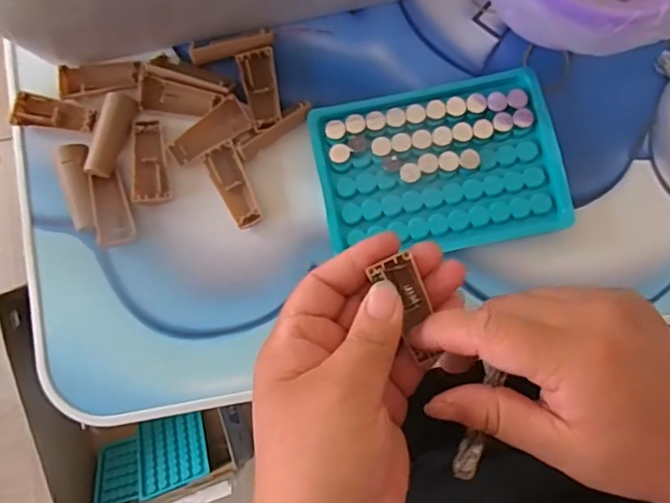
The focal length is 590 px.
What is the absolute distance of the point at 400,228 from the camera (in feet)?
1.088

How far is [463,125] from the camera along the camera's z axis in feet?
1.100

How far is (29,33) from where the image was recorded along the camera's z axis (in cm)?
34.3

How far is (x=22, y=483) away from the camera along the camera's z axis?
857 mm

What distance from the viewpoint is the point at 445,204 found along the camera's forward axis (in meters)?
0.334

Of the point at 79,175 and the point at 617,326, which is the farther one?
the point at 79,175

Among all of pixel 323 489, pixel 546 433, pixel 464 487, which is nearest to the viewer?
pixel 323 489

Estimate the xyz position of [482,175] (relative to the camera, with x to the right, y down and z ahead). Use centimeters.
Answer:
(8.3, -4.3, 33.5)

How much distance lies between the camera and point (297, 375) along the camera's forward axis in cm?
23.7

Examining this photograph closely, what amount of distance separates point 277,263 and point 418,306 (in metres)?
0.107

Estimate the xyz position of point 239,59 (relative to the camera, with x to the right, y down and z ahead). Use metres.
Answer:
(-0.056, -0.112, 0.350)

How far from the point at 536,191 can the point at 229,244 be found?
0.178m

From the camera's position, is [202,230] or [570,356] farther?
[202,230]

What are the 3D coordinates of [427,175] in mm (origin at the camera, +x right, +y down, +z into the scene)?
(52, -43, 336)

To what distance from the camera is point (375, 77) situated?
0.358m

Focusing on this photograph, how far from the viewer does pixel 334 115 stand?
341 mm

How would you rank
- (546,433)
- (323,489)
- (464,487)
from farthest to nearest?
1. (464,487)
2. (546,433)
3. (323,489)

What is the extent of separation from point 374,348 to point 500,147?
15.8cm

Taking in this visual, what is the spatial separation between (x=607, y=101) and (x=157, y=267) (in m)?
0.279

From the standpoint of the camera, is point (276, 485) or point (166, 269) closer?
point (276, 485)

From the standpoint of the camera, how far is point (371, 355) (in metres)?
0.240

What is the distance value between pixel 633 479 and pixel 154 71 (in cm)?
31.9

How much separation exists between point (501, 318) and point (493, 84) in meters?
0.158
